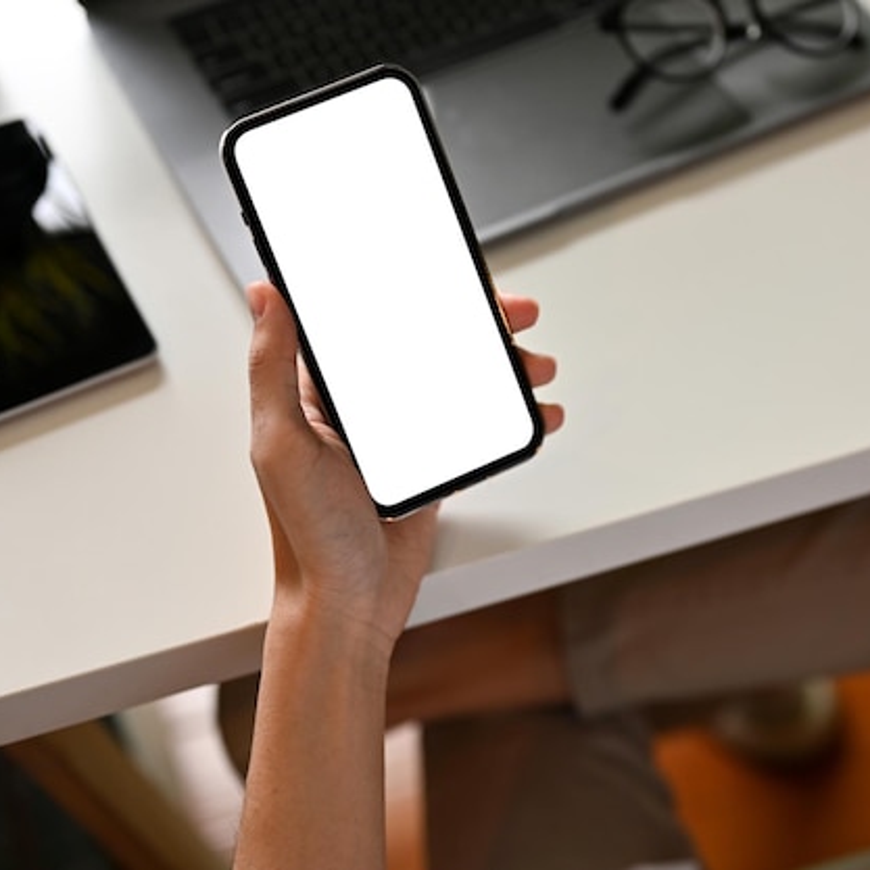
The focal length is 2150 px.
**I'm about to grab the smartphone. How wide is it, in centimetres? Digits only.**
6.8

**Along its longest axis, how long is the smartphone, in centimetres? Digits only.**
14.6

